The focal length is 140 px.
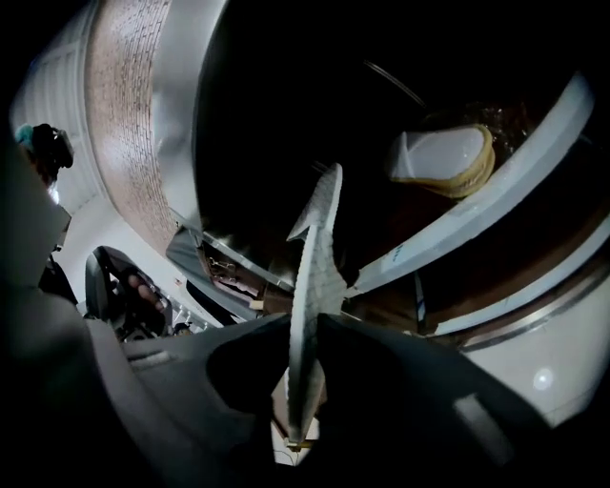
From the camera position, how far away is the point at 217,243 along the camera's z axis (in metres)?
0.192

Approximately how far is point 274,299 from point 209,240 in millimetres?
154

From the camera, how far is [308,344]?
0.093 m

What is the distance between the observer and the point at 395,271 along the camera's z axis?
15.6 cm

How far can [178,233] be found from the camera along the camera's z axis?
58.1 cm

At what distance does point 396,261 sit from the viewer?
0.154 m

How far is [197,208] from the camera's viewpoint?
0.146 meters

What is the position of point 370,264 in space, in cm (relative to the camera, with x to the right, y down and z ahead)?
(9.0, 2.9, 19.1)

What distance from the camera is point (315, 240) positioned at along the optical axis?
0.361 ft

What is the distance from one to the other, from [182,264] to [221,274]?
1.131 ft

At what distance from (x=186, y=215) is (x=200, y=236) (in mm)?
39

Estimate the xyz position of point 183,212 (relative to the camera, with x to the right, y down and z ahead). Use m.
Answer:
(-0.171, -0.045, 0.162)

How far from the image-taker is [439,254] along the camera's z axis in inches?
4.57
